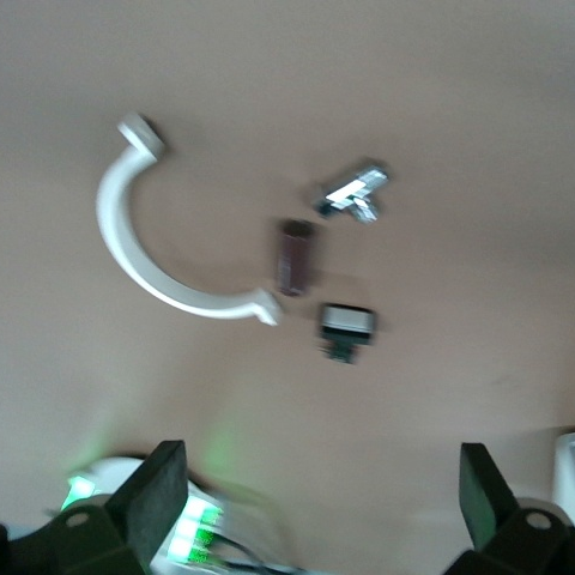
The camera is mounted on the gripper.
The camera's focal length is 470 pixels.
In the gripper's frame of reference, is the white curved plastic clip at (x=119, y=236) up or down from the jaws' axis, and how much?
up by 8.9 cm

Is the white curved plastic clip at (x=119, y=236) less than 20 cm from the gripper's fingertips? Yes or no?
no

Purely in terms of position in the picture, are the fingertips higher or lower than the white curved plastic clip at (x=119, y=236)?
lower

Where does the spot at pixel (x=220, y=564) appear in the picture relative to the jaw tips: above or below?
below

